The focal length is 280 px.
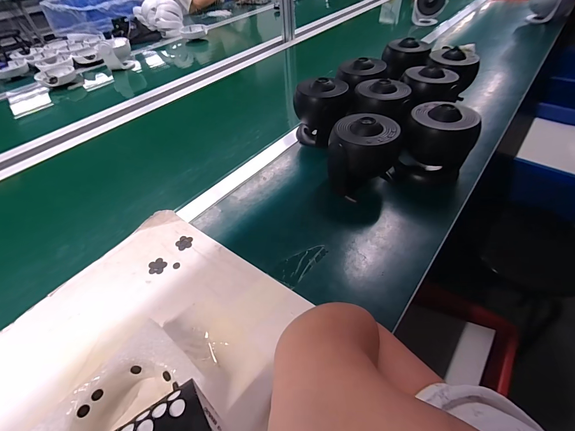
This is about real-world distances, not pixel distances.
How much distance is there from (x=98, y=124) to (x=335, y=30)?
1.82 meters

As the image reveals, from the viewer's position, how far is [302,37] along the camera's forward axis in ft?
3.83

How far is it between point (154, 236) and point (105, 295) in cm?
10.7

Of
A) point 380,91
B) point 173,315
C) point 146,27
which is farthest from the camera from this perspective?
point 146,27

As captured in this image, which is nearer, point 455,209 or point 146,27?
point 455,209

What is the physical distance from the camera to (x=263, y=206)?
51.0cm

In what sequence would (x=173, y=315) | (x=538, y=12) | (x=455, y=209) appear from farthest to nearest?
(x=538, y=12)
(x=455, y=209)
(x=173, y=315)

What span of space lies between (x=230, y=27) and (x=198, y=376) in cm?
220.5

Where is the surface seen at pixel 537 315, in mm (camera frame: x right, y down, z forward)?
(856, 343, 949)

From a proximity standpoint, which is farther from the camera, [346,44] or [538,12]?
[346,44]

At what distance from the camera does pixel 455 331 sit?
809 millimetres

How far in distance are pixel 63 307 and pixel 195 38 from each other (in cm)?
131.1

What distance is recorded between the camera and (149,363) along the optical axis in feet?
0.96

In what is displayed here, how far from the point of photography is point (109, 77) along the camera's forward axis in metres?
1.06

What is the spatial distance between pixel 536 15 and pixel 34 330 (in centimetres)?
181.9

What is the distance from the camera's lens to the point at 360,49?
2.03 m

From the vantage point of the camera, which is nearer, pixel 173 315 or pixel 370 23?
pixel 173 315

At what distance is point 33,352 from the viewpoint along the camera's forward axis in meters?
0.33

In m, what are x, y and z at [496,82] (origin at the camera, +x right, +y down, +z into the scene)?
(0.602, -0.383, 0.798)

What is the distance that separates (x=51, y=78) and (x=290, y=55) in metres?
0.89

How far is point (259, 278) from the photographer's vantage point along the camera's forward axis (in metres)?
0.39

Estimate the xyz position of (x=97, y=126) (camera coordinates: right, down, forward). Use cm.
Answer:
(-51.8, -24.3, 75.7)

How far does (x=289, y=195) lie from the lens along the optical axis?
1.737 ft
